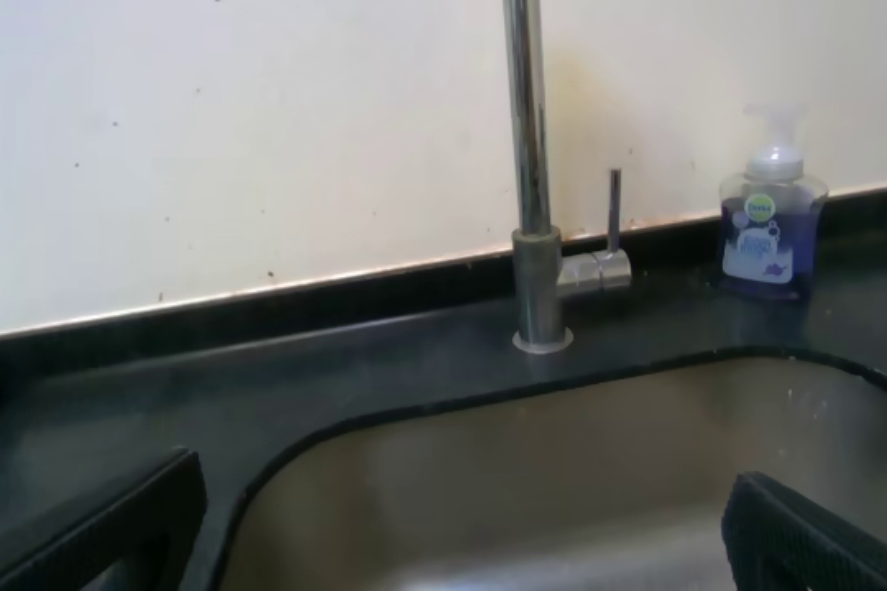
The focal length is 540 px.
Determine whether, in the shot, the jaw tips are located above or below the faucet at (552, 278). In the shot, the jaw tips are below the faucet at (552, 278).
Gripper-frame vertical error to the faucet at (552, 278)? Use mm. The up/down move of the end effector in its own frame that lines it up with the faucet at (552, 278) is 110 mm down.
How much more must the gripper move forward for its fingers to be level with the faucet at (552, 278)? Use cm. 30.7 cm along the approach axis.
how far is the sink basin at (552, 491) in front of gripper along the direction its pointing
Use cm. 24.5 cm along the approach axis.
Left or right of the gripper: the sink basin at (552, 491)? right
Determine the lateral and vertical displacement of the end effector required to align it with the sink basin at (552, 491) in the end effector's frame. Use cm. It's 6.9 cm to the right and 27.7 cm down.
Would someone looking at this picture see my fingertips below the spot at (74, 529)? No.
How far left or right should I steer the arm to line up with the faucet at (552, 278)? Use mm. Approximately 63 mm to the right.
